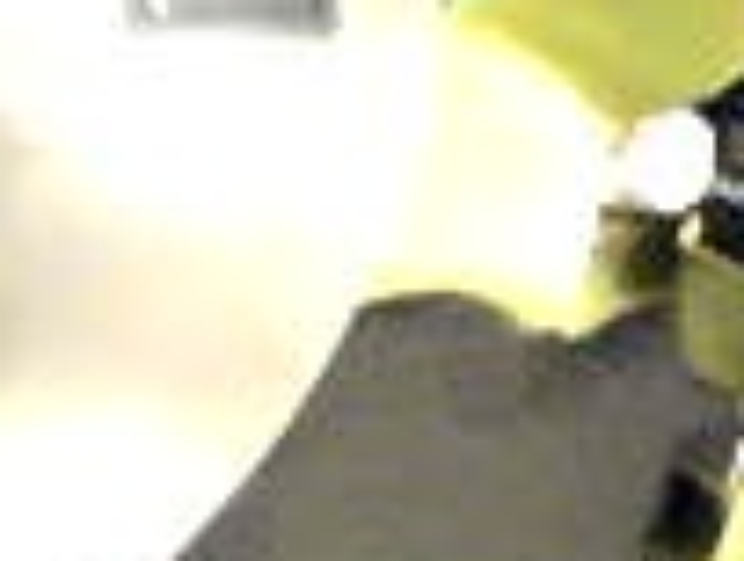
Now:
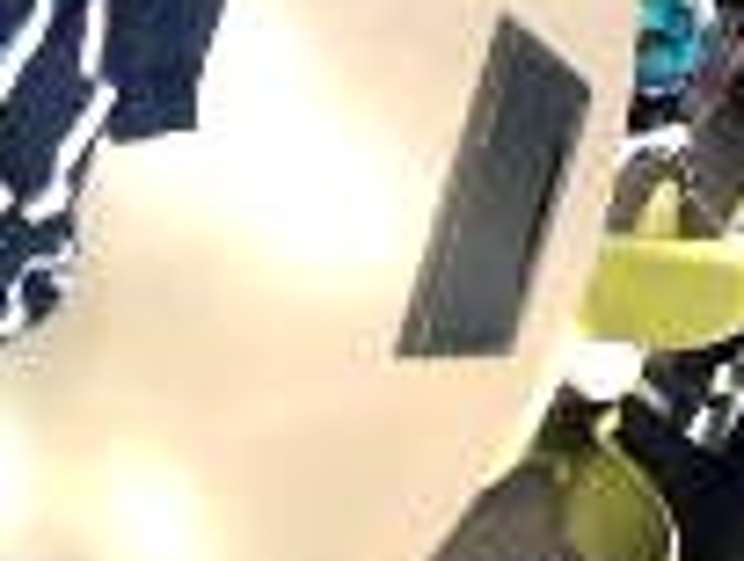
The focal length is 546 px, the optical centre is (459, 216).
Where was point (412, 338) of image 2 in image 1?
[140, 9]
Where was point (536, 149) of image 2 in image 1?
out of view
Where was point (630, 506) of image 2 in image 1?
out of view
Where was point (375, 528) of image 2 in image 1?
[212, 274]
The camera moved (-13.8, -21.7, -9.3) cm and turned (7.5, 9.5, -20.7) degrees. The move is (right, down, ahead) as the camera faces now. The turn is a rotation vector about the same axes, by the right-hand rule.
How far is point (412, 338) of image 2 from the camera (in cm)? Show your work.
In image 1: (140, 9)
Lens distortion: too large to triangulate
Depth by eye ≈ 33.9 cm
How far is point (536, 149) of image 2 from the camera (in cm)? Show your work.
In image 1: out of view, so can't triangulate
Depth by eye ≈ 39.4 cm
